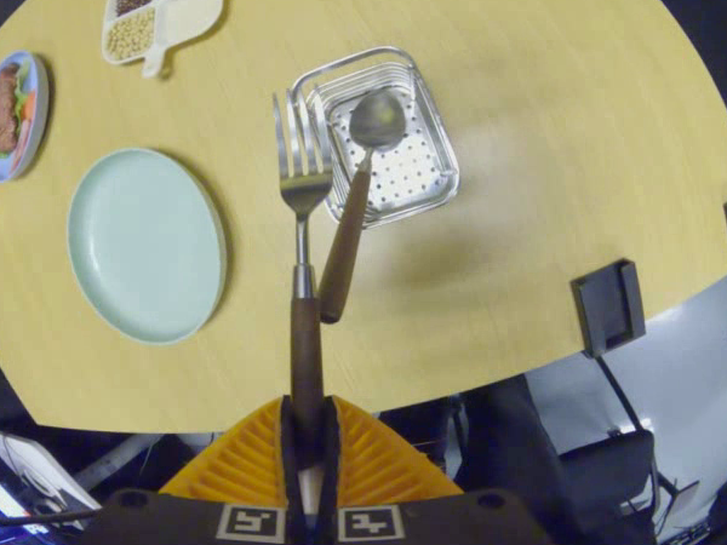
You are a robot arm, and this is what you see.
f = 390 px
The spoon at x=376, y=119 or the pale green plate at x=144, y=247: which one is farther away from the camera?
the pale green plate
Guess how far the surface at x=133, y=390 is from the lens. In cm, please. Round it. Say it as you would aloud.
forty centimetres
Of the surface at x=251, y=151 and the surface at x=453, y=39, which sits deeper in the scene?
the surface at x=251, y=151
